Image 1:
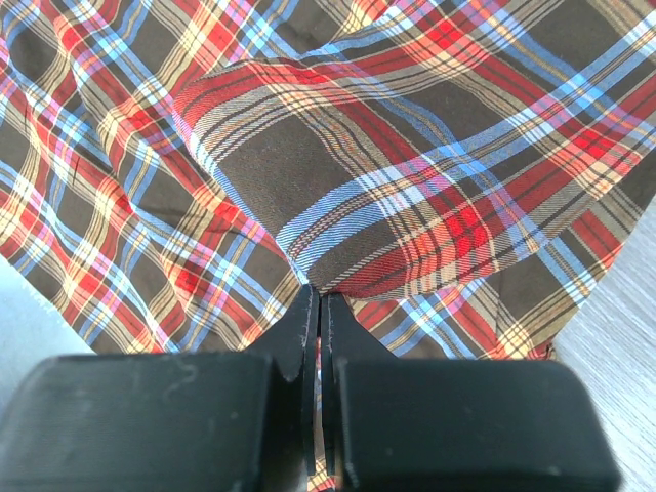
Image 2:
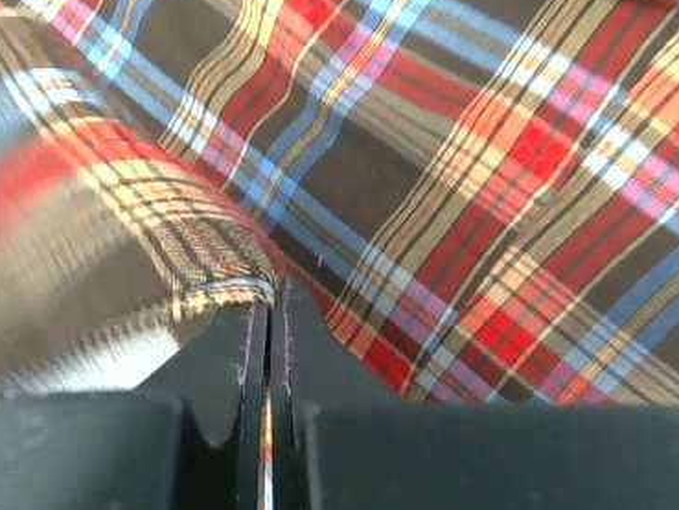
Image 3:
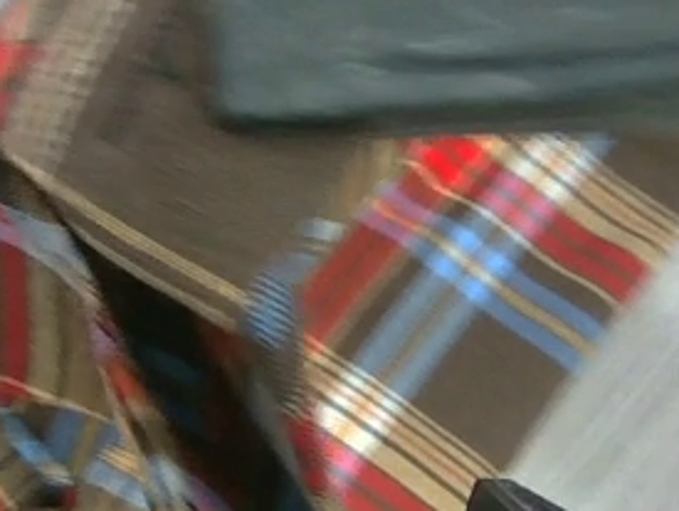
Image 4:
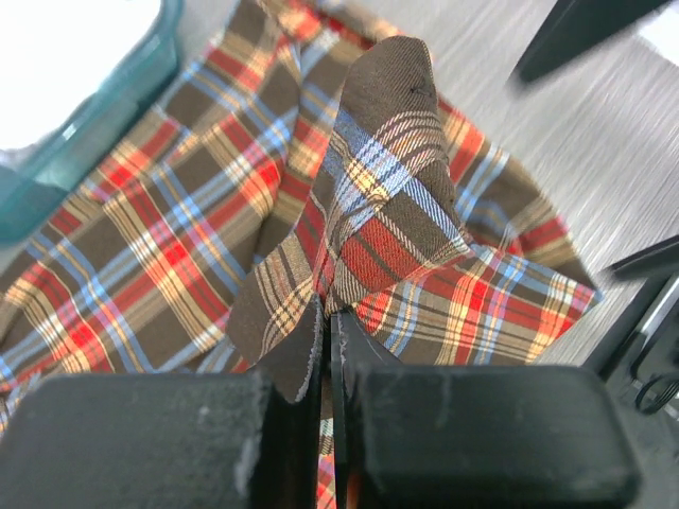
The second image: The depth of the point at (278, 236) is 316 millimeters.
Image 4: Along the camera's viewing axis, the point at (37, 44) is 365 millimeters out.
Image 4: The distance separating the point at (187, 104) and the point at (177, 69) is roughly 54 millimeters.
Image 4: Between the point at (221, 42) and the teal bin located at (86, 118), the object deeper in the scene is the point at (221, 42).
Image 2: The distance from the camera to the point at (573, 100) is 292 millimeters.
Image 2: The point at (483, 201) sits 297 millimeters from the camera.
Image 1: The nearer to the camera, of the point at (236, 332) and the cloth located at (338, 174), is the cloth located at (338, 174).
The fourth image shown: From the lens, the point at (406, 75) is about 138 millimeters away.
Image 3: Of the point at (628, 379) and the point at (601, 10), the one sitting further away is the point at (628, 379).
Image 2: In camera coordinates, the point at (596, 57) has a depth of 293 millimeters.
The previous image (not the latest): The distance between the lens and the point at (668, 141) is 367 millimeters.
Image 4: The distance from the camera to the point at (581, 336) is 370 millimeters.
